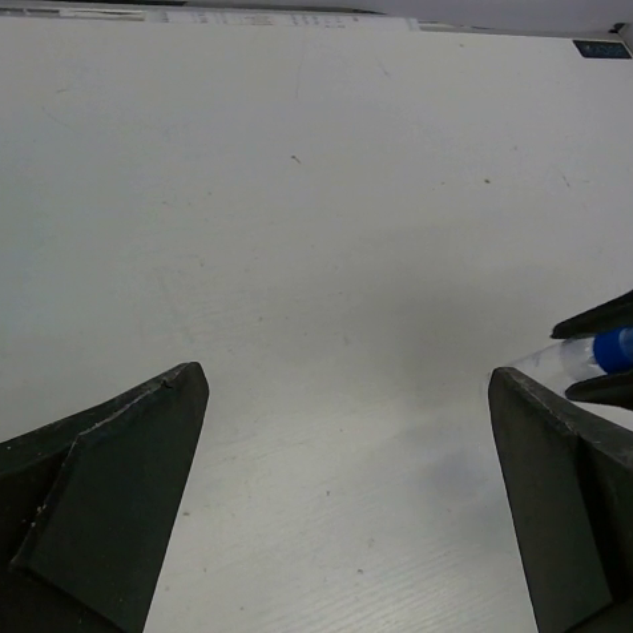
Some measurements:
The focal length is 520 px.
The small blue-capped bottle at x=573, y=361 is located 18.1 cm from the end effector's fingertips.
